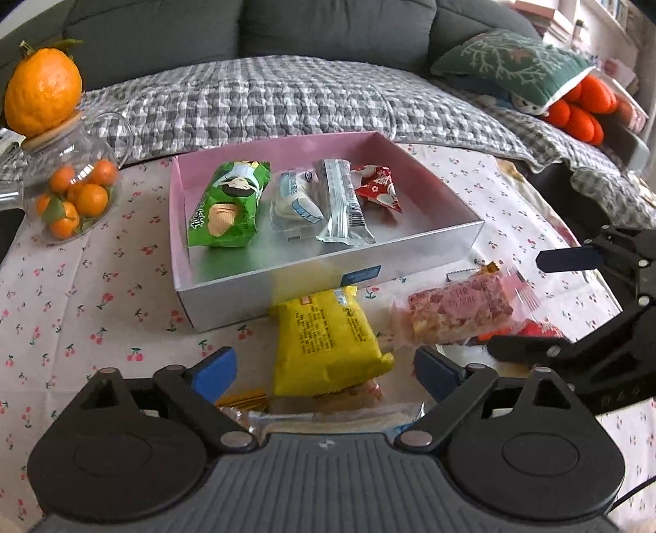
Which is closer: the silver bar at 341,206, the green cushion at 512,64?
silver bar
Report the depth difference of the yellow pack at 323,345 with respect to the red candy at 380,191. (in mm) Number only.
-141
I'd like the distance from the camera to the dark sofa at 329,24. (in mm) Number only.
621
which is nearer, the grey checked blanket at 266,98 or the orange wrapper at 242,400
orange wrapper
